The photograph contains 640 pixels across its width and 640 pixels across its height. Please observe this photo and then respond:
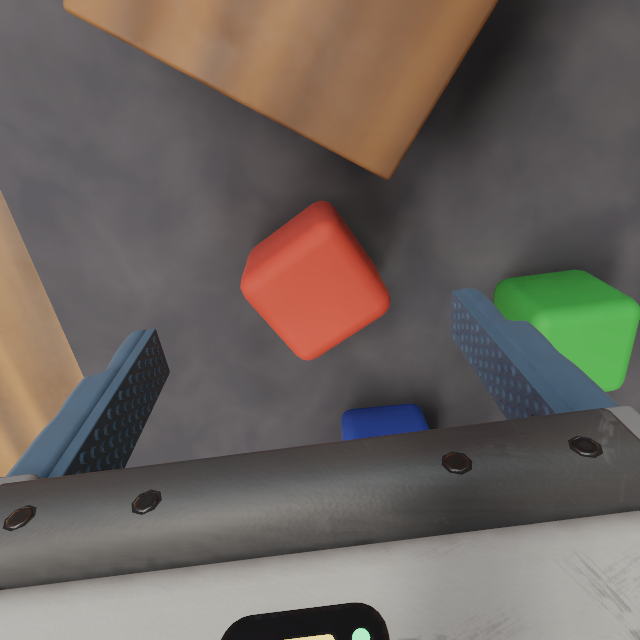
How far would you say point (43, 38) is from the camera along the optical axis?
0.609ft

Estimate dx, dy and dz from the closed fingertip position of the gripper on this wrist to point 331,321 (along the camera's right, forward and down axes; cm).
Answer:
(1.0, 3.5, -0.4)

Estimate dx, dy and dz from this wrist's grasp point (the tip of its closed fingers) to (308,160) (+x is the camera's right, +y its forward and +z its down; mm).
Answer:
(-1, 50, -84)

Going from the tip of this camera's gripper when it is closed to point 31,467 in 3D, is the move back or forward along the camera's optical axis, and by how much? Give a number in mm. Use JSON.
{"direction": "back", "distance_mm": 66}

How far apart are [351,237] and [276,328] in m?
0.06

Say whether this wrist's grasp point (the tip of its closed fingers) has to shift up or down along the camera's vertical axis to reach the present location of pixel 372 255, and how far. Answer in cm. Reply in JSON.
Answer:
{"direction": "up", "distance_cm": 4.0}

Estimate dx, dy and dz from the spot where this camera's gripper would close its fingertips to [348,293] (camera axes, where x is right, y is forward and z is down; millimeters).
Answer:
(18, 29, -17)

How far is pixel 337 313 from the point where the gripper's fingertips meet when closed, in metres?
0.04

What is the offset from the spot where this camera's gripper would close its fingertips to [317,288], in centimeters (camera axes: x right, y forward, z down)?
(0.4, 2.7, -1.9)

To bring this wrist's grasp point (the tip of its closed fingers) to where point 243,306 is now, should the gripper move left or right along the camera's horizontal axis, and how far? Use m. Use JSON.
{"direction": "left", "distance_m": 0.039}

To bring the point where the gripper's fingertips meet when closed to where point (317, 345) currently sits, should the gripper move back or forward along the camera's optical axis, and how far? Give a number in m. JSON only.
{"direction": "forward", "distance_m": 0.040}

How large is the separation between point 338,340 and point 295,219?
0.07 meters

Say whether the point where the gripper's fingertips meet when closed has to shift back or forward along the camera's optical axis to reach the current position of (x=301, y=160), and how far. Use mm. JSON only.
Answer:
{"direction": "forward", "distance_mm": 50}

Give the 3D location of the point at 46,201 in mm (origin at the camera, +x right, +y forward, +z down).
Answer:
(-138, 216, -60)

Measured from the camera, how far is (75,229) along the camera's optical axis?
223 millimetres

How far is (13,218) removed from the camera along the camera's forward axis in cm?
21.9

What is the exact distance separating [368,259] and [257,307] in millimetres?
62

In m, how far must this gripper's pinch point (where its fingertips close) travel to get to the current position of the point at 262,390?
0.12

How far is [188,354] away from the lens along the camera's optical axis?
0.852 ft

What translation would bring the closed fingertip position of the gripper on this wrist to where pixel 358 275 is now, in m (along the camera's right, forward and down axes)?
(0.022, 0.026, -0.024)
